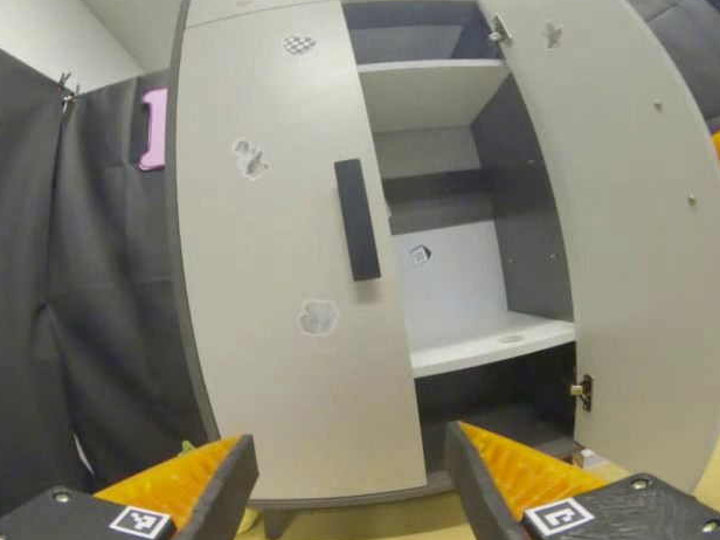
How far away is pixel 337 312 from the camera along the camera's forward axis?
16.94 inches

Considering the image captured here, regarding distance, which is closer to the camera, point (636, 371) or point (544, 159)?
point (636, 371)

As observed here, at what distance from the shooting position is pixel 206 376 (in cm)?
43.7

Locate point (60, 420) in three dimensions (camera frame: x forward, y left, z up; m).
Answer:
(0.730, 0.847, -0.508)

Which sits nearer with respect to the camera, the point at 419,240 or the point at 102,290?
the point at 419,240

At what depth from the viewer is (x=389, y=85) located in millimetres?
486

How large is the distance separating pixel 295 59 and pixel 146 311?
0.842 metres

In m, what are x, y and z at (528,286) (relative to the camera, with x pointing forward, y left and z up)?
(0.606, -0.295, -0.036)

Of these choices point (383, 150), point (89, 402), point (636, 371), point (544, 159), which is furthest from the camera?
point (89, 402)

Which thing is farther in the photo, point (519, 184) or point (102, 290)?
point (102, 290)

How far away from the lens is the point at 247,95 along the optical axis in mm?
440

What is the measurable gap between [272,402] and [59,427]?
0.861 metres

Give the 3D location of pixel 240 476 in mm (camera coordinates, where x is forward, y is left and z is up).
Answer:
(118, 45, -91)

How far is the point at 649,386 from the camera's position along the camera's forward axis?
309 mm

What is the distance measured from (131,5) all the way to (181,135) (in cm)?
193.0

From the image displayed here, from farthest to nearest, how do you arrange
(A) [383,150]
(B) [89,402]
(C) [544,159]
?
1. (B) [89,402]
2. (A) [383,150]
3. (C) [544,159]

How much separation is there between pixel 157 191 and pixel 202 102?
2.019ft

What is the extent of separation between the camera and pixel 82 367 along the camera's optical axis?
86.0cm

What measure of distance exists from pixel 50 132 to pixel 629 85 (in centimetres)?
144.2

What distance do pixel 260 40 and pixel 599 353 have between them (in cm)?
69.3

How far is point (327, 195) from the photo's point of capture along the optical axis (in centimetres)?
43.2

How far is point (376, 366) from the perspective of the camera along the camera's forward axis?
0.429 m

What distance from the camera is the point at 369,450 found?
0.434m
